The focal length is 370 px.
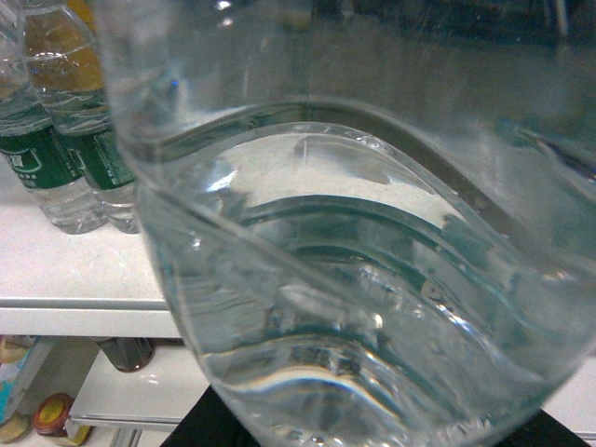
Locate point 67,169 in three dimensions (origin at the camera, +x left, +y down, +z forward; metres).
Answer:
(0.219, -0.058, 0.343)

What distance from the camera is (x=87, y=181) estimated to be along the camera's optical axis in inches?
13.26

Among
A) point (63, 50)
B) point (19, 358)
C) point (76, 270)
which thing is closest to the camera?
point (63, 50)

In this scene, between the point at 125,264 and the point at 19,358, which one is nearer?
the point at 125,264

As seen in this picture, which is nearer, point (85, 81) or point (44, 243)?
point (85, 81)

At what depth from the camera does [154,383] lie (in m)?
0.587

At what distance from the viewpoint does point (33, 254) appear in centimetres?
37.1

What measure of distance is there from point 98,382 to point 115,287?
368 mm

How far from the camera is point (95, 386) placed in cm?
59.4

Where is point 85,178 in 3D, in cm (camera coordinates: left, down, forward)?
(20.0, -4.8, 33.8)

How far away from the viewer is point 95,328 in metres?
0.327

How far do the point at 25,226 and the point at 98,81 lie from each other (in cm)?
22.1

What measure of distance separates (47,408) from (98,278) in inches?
15.97

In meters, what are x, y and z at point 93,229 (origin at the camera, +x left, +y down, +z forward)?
(0.223, -0.002, 0.392)

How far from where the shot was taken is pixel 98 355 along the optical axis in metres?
0.628

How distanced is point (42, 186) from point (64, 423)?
1.408ft

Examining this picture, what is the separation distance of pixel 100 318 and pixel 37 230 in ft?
0.509

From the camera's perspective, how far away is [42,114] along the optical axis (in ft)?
1.009

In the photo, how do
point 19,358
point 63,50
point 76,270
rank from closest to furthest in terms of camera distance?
point 63,50, point 76,270, point 19,358

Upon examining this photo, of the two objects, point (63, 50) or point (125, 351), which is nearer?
point (63, 50)

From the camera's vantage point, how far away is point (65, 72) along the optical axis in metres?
0.273

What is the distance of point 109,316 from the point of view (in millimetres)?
319

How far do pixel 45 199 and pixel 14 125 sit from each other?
0.077 meters
